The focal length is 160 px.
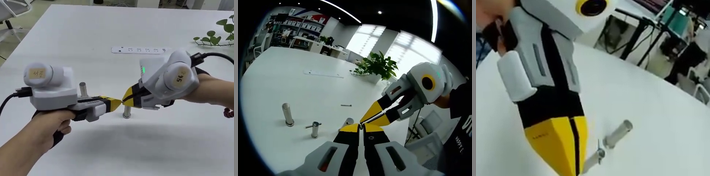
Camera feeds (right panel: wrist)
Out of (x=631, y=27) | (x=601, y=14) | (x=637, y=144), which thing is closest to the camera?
(x=601, y=14)

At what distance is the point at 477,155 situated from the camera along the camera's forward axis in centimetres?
16.8

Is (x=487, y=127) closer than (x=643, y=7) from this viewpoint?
Yes

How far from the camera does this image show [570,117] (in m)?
0.125

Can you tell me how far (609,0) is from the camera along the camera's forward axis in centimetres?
12.1

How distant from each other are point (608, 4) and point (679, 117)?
1.607 ft

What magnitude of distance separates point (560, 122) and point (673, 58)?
4.019m

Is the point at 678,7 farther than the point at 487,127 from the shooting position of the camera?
Yes

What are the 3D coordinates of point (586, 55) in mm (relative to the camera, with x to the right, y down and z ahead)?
(-19, -98, 485)

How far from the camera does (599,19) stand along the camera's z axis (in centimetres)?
14.1

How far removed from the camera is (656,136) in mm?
364

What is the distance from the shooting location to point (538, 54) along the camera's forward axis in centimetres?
10.5

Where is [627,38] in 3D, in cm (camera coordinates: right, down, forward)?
(47.9, -68.2, 210.6)

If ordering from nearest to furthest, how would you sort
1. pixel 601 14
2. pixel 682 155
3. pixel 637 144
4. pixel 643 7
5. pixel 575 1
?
pixel 575 1, pixel 601 14, pixel 637 144, pixel 682 155, pixel 643 7

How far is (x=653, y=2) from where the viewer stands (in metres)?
0.553

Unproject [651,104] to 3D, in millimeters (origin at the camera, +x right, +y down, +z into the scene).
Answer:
(170, 43, 450)

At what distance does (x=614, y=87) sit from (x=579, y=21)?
0.991ft

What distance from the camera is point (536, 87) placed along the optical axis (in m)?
0.092

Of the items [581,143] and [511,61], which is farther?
[581,143]

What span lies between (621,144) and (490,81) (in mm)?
287

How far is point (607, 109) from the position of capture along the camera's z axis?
35.1cm

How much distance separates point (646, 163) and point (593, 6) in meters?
0.294

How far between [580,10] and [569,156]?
0.361ft
